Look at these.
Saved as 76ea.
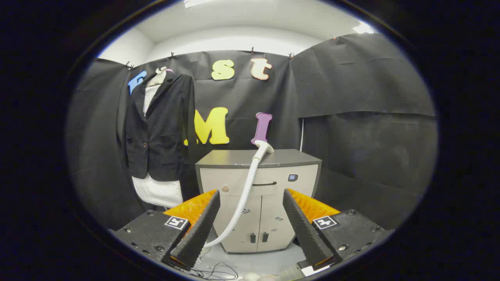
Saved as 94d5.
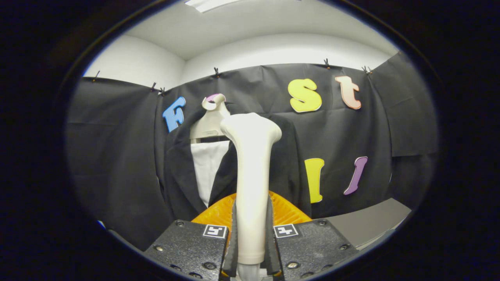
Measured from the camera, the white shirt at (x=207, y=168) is 0.29 m away.
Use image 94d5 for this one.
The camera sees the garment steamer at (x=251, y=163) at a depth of 0.12 m.
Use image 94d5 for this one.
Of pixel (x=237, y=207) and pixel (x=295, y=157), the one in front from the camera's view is pixel (x=237, y=207).
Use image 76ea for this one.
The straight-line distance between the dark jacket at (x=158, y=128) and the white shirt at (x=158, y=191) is 0.35 m.
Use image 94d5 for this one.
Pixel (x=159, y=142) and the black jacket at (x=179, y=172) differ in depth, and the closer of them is the black jacket at (x=179, y=172).
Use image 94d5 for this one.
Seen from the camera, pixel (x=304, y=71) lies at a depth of 0.64 m.
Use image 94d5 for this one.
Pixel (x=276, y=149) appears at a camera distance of 0.27 m.
